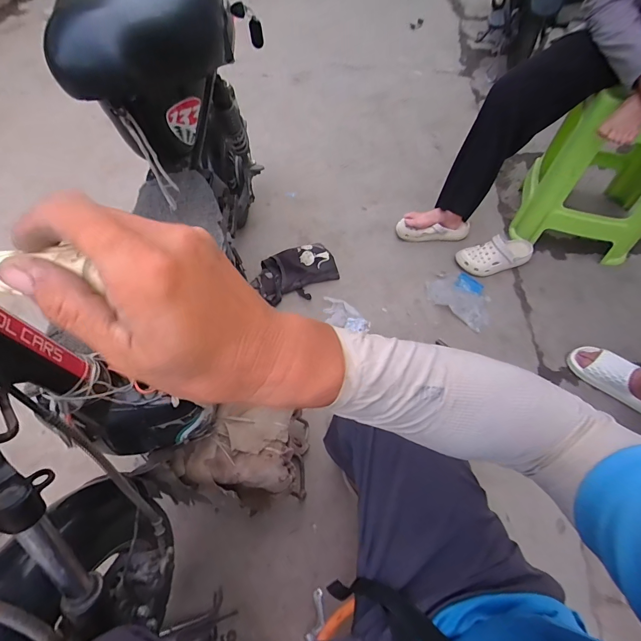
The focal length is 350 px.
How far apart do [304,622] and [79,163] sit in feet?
6.689

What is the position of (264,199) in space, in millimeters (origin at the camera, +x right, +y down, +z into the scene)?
(-237, -513, 1476)

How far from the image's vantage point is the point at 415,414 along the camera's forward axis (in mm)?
234

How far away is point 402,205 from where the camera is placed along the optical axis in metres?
1.223

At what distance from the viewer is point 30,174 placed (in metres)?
1.619

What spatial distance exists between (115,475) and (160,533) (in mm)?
152

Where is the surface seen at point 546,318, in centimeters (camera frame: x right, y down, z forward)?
(71.2, -0.6, 110.2)

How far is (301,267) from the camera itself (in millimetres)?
1157

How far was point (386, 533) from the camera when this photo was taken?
0.458 m

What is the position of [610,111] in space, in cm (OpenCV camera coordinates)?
(64.5, -46.4, 77.7)

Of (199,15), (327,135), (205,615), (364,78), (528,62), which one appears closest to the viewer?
(199,15)

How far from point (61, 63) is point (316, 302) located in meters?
0.798

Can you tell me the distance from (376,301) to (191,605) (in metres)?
0.892

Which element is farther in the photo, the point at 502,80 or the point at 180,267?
the point at 502,80

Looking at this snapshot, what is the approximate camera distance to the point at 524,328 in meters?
1.063

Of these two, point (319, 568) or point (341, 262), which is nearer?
point (319, 568)

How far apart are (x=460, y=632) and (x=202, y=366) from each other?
17.98 inches

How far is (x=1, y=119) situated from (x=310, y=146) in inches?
69.61

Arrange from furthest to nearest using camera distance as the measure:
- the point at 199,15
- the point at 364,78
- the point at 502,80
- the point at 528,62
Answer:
the point at 364,78
the point at 502,80
the point at 528,62
the point at 199,15

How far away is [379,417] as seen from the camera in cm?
23.0

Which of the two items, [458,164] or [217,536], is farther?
[458,164]

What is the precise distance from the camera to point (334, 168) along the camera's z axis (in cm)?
143.1

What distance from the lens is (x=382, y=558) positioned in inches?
18.03
